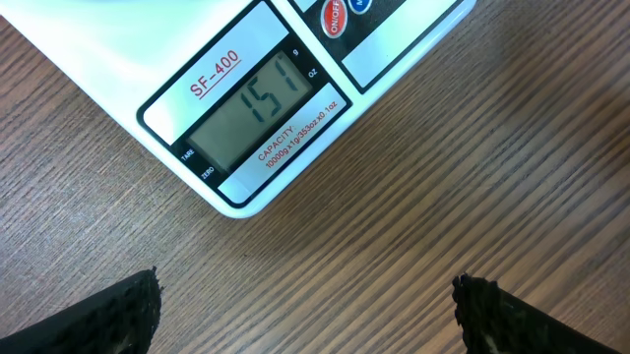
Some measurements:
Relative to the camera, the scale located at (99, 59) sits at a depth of 11.3 centimeters.
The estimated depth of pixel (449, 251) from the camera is 17.6 centimeters.
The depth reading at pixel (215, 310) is 16.2 centimeters.
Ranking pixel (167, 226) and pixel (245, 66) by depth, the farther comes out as pixel (167, 226).
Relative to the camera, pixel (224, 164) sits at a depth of 13.2 centimeters.
